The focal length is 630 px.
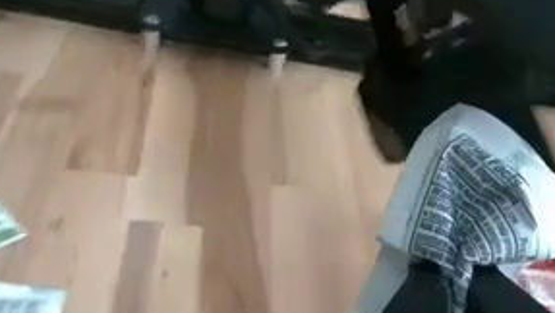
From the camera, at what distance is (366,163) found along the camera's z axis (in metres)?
0.496

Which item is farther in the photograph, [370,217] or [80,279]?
[370,217]

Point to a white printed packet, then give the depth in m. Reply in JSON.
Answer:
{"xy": [486, 199], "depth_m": 0.102}

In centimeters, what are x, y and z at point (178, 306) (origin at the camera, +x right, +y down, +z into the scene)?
(-5.3, 8.4, 36.4)

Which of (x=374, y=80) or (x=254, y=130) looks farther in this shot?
(x=254, y=130)

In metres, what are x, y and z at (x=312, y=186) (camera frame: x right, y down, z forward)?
(0.027, 0.022, 0.463)

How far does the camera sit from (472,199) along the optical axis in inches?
4.02

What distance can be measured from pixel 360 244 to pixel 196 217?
0.360 ft

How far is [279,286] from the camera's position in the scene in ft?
1.269

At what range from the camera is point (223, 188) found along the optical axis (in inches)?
17.50

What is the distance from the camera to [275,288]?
385mm

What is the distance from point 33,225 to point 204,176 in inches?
4.28

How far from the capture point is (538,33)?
0.307 feet

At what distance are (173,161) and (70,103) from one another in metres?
0.089

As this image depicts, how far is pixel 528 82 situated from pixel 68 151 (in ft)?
1.144

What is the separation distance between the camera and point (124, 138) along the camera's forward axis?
466 mm

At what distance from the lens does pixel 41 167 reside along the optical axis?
43.0cm

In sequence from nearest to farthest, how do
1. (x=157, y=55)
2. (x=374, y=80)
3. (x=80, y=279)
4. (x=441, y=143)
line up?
(x=441, y=143)
(x=374, y=80)
(x=80, y=279)
(x=157, y=55)
